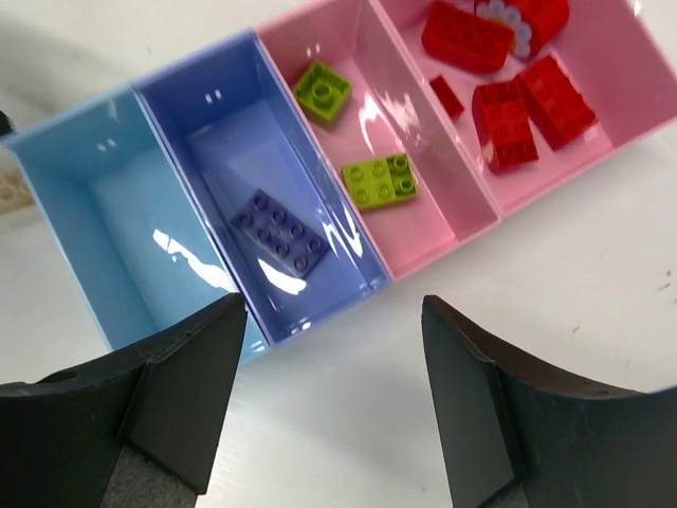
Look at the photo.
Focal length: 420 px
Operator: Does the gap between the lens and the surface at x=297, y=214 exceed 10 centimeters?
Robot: yes
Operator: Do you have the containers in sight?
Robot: yes
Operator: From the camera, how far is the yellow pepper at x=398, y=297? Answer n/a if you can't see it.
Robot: n/a
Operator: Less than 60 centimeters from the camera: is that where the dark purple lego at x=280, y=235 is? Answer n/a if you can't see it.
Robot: yes
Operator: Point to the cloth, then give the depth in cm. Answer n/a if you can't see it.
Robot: n/a
